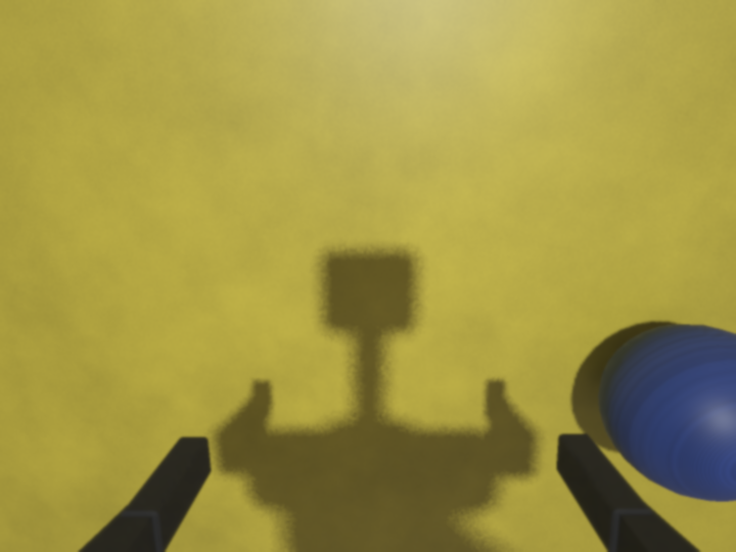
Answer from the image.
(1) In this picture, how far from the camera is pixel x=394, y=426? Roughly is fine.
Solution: ~9 inches
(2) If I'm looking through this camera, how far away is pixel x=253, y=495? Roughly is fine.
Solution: ~10 inches
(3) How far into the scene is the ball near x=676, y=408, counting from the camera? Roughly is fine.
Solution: ~6 inches
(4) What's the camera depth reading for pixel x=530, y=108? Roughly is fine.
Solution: ~7 inches
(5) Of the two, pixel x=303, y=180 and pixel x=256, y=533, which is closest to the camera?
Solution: pixel x=303, y=180
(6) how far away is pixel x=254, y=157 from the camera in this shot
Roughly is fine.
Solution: ~7 inches
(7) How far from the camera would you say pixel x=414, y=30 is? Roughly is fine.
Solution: ~7 inches
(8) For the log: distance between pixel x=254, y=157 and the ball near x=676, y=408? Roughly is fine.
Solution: ~7 inches
